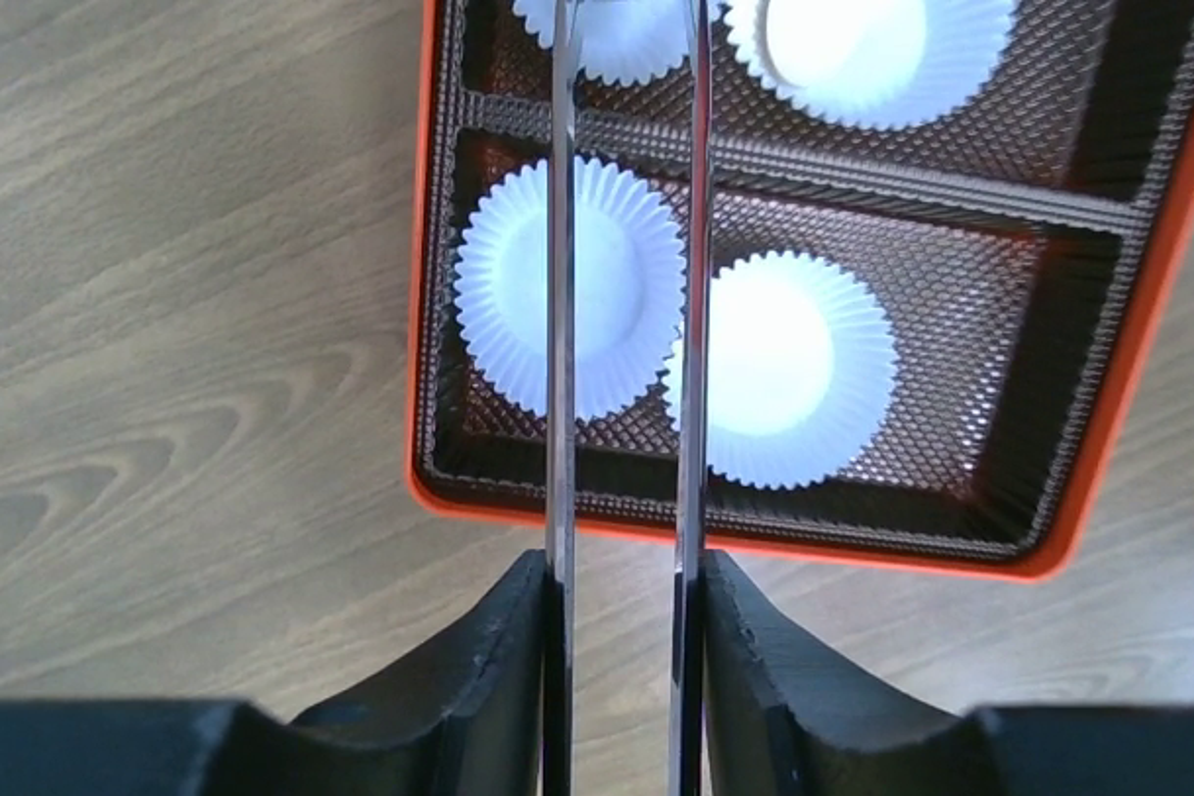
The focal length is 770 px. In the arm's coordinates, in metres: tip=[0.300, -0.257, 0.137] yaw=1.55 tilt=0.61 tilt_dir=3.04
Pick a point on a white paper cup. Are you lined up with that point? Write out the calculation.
White paper cup: at (804, 361)
Where the gripper would land, going straight down: (611, 444)
Gap right in the picture ≈ 0.058 m
Gap up in the picture ≈ 0.028 m
Picture right, in the arm's axes = (cos(yaw), sin(yaw)) = (cos(1.55), sin(1.55)) = (0.021, 1.000)
Picture up, in the arm's axes = (-sin(yaw), cos(yaw)) = (-1.000, 0.021)
Move = gap right × picture right + gap up × picture up = 0.058 × (0.021, 1.000) + 0.028 × (-1.000, 0.021) = (-0.027, 0.059) m
Goal = tip + move = (0.300, -0.257) + (-0.027, 0.059) = (0.273, -0.198) m
Distance to move = √((-0.027)² + 0.059²) = 0.065 m
Lined up (within 0.02 m)? 0.065 ≥ 0.02, so no
